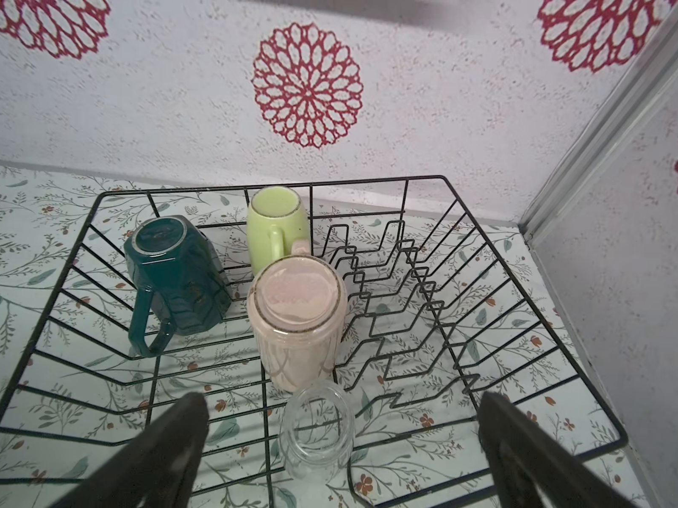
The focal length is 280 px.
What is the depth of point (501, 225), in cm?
57.4
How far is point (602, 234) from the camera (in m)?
0.450
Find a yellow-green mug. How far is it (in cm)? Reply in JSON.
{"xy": [278, 225], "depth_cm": 31.2}
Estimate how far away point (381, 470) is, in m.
0.289
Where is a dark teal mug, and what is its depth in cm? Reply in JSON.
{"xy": [173, 263], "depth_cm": 26.3}
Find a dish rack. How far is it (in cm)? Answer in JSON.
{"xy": [419, 459], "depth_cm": 29.8}
